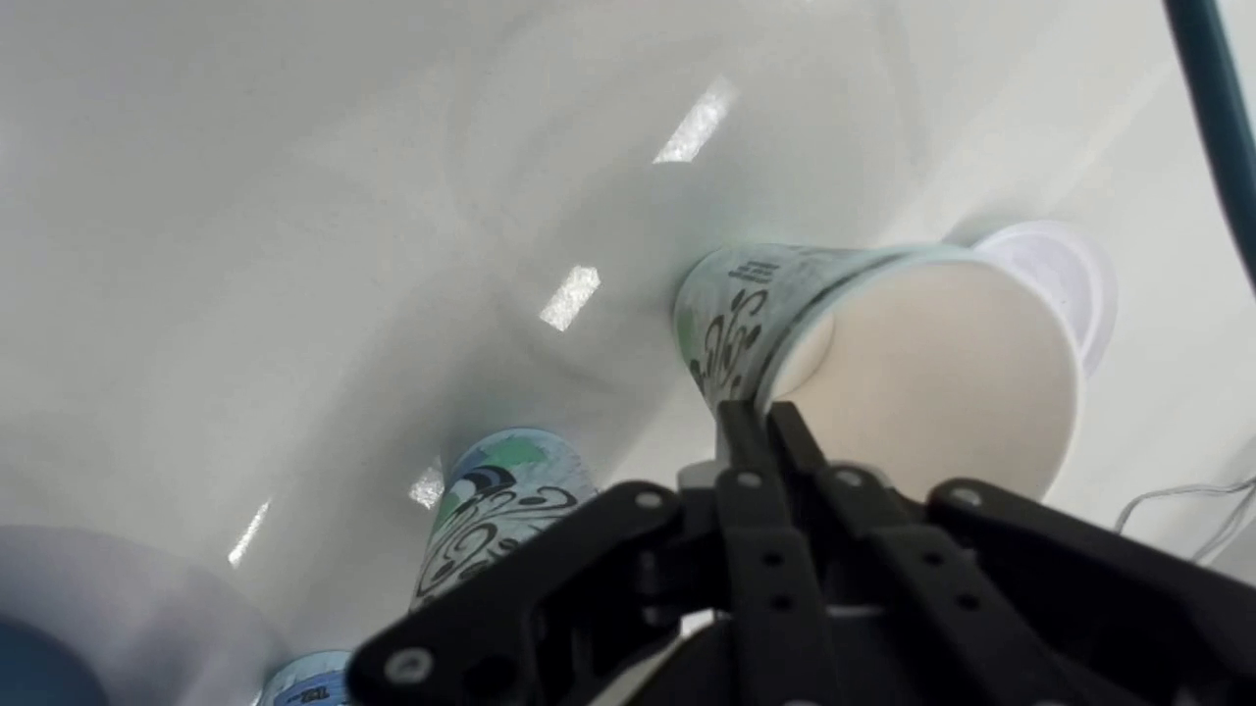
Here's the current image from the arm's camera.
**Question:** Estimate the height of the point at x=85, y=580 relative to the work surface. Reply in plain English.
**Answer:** It's 0.0cm up.

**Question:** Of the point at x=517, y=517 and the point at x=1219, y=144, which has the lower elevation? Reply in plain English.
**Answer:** It's the point at x=517, y=517.

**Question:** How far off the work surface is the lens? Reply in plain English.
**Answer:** It's 26.2cm up.

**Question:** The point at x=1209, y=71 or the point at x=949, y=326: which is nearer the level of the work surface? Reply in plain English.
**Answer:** It's the point at x=949, y=326.

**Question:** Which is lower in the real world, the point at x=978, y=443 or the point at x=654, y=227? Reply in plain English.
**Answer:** The point at x=654, y=227 is lower.

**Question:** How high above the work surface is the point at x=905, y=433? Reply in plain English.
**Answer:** It's 8.6cm up.

